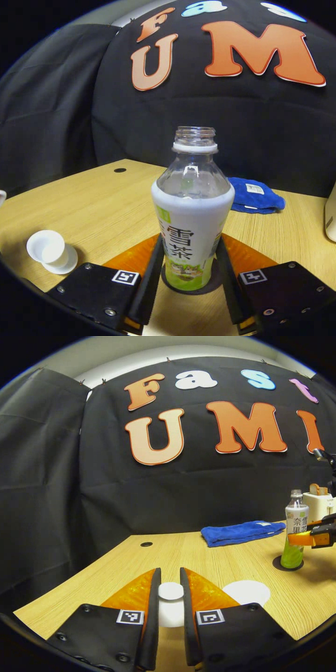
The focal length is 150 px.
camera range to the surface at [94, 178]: 50.4 centimeters
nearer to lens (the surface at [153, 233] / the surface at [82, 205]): the surface at [153, 233]
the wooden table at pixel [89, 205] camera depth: 32.4 centimeters
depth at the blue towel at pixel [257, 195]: 27.9 centimeters
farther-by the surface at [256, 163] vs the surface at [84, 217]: 6.3 centimeters
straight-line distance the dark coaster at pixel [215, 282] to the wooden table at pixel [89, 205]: 32.4 centimeters
